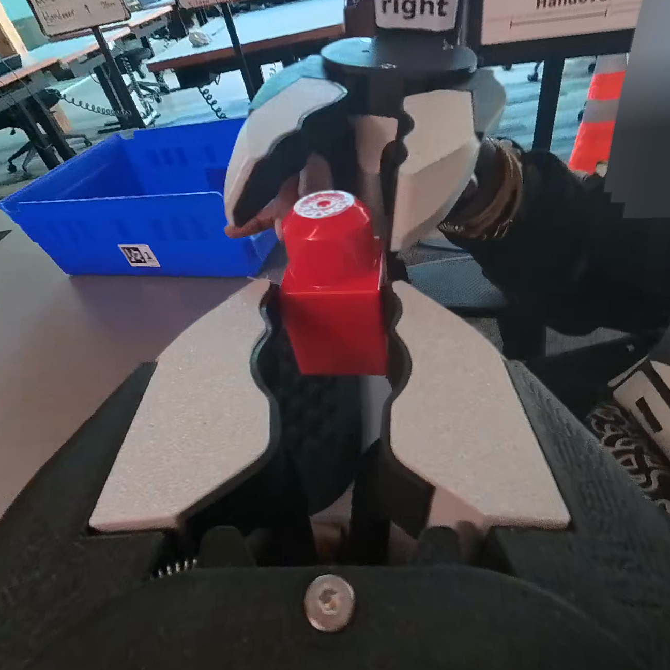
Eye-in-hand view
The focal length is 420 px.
depth reading for pixel (96,231): 435 mm
closer one (pixel (610,282), pixel (153,472)): Pixel (153,472)
lens-to-pixel (566,501) distance: 66 mm
depth to pixel (2,442): 332 mm
camera-to-pixel (569,126) distance: 2216 mm
sensor-to-pixel (357,451) distance: 267 mm
